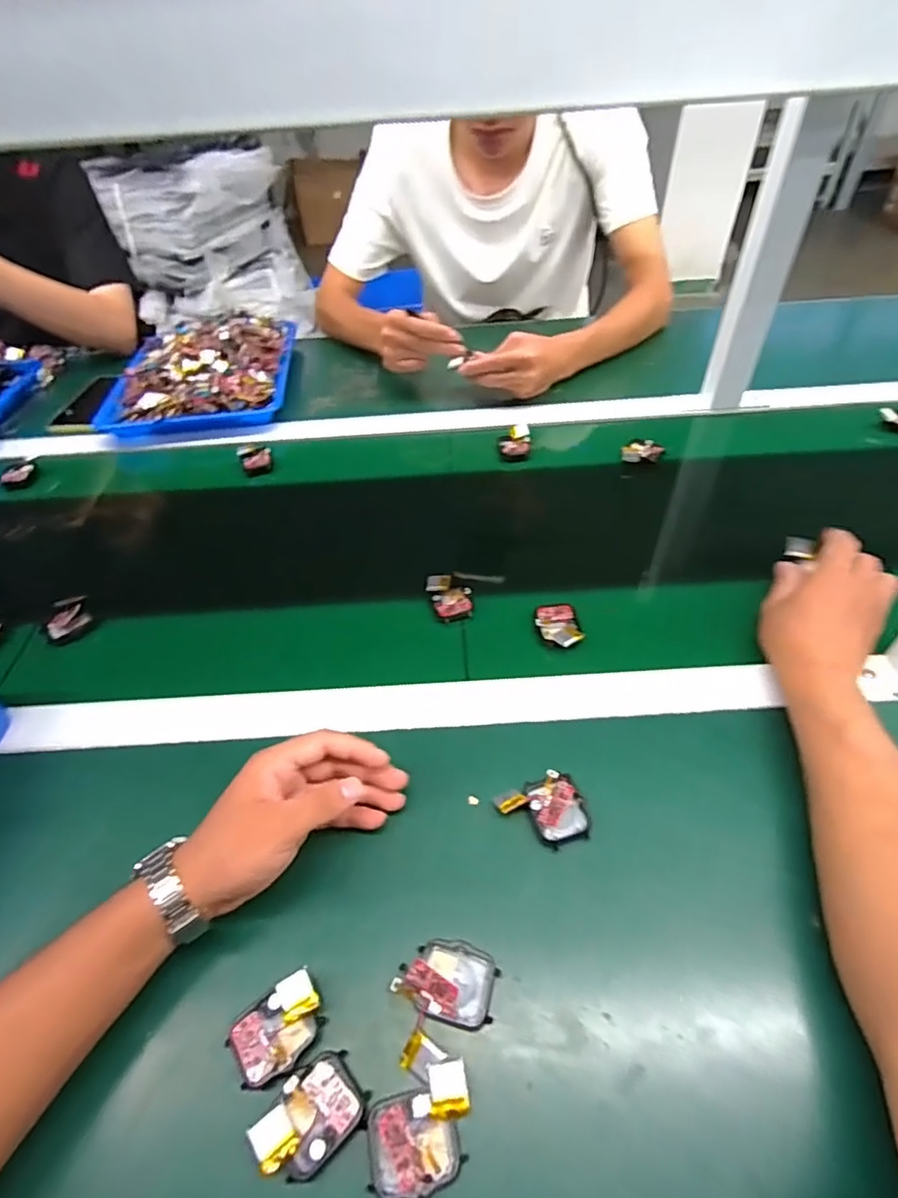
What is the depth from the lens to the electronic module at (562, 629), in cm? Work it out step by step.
Edge pixels: (534, 627), (581, 627)
Physical size across the view ≈ 4.1 cm
Size in the image = 581 - 534 = 47 px
Focal length ≈ 560 px
Distance from the camera = focal length * physical size / size in the image = 560 * 4.1 / 47 = 48.9 cm
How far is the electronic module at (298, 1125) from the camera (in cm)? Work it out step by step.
Edge pixels: (350, 1072), (261, 1174)
Physical size across the view ≈ 6.8 cm
Size in the image = sqrt((350 - 261)^2 + (1174 - 1072)^2) = 135 px
Distance from the camera = focal length * physical size / size in the image = 560 * 6.8 / 135 = 28.2 cm
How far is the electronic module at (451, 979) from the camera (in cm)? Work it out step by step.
Edge pixels: (399, 969), (488, 1017)
Physical size across the view ≈ 5.8 cm
Size in the image = sqrt((488 - 399)^2 + (1017 - 969)^2) = 101 px
Distance from the camera = focal length * physical size / size in the image = 560 * 5.8 / 101 = 32.2 cm
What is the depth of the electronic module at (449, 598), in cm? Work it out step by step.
Edge pixels: (449, 573), (449, 623)
Physical size across the view ≈ 4.7 cm
Size in the image = 623 - 573 = 50 px
Distance from the camera = focal length * physical size / size in the image = 560 * 4.7 / 50 = 52.6 cm
